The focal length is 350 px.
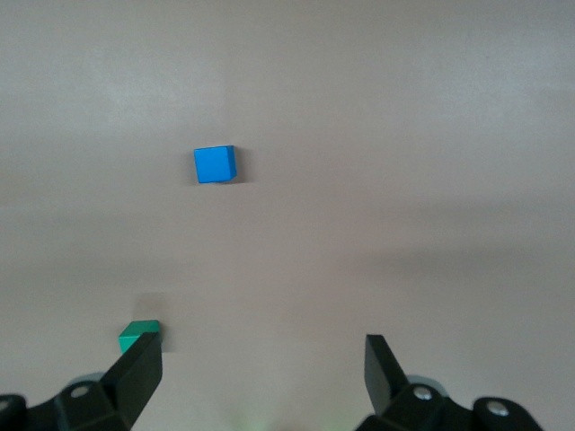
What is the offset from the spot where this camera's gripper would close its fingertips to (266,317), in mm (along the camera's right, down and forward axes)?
(-30, 117, 446)

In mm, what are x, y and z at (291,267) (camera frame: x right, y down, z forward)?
(3, 84, 585)

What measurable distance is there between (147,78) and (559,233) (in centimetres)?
69.1

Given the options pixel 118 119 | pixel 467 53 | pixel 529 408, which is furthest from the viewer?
pixel 529 408

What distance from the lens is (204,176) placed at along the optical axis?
499 mm

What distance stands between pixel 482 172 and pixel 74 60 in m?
0.64

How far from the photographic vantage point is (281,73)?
51.2 cm

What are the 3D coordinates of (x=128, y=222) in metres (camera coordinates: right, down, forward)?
(-0.268, 0.009, 0.574)

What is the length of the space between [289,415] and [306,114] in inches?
21.70

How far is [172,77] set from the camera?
1.698 feet

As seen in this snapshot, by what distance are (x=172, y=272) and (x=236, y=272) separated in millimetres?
112

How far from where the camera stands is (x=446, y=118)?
52.0 cm

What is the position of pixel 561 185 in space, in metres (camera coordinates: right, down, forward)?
(0.425, -0.049, 0.539)

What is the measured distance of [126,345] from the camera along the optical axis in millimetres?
573

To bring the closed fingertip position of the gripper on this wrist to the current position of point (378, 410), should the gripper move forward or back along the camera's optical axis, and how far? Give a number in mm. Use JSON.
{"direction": "back", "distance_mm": 29}

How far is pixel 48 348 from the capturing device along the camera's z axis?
63.7 centimetres

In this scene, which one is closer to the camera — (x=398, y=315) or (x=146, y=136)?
(x=146, y=136)

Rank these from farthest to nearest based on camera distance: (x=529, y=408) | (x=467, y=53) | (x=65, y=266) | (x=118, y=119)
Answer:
(x=529, y=408) → (x=65, y=266) → (x=118, y=119) → (x=467, y=53)

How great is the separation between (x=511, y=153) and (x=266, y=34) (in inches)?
16.18

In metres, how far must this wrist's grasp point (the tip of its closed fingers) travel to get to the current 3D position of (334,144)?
0.42

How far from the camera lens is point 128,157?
1.798ft

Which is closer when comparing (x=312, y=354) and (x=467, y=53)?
(x=467, y=53)

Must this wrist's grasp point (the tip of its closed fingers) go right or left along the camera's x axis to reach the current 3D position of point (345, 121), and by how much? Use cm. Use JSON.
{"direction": "right", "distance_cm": 9.5}

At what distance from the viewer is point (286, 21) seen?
495 mm

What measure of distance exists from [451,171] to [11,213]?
0.72 m

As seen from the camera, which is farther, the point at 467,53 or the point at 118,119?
the point at 118,119

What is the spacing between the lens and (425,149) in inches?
20.97
